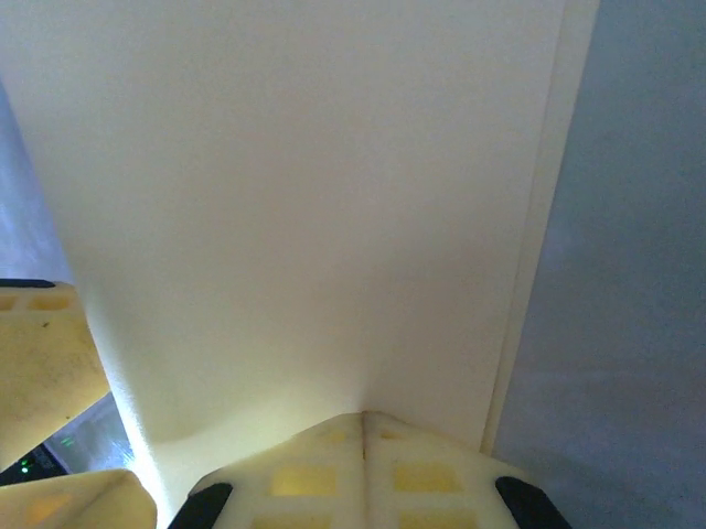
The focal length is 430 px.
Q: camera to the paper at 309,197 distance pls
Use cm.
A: Approximately 7.9 cm
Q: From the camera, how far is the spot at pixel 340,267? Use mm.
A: Approximately 80 mm
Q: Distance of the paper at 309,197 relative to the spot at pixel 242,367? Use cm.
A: Approximately 5.3 cm
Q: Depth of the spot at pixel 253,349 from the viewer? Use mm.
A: Approximately 104 mm
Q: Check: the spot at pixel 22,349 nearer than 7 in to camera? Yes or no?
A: Yes
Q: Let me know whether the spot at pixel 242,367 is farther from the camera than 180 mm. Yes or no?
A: No
